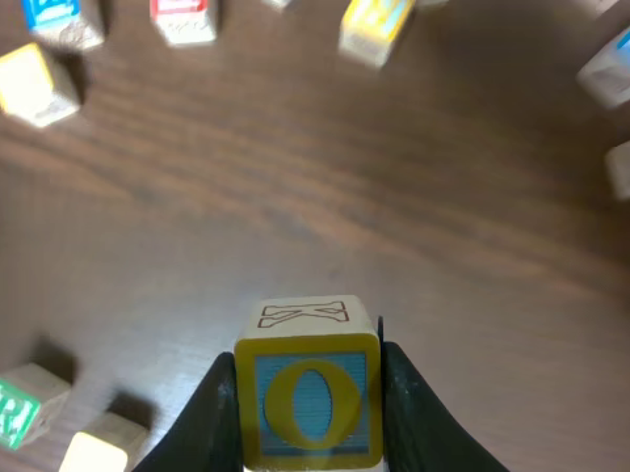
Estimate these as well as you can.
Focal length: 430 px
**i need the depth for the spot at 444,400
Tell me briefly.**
The camera is 243 millimetres from the spot at 444,400.

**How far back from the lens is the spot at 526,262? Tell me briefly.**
248 millimetres or so.

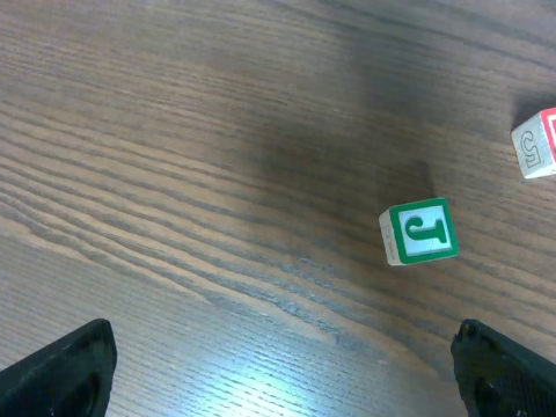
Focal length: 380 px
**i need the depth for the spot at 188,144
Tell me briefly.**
The camera is 239 millimetres from the spot at 188,144.

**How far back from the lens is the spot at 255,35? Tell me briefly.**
246 millimetres or so.

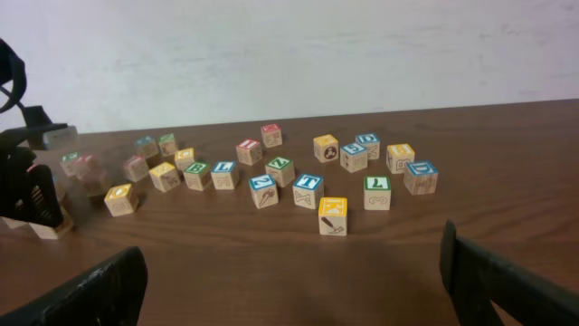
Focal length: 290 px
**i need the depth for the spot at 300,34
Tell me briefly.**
The camera is 536 millimetres from the spot at 300,34.

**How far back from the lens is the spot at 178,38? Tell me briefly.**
561 millimetres or so.

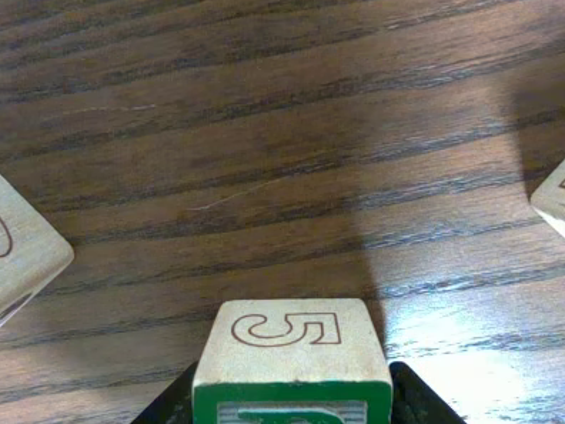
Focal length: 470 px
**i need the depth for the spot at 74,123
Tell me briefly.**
The camera is 90 millimetres from the spot at 74,123.

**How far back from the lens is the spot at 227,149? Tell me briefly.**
90 millimetres or so.

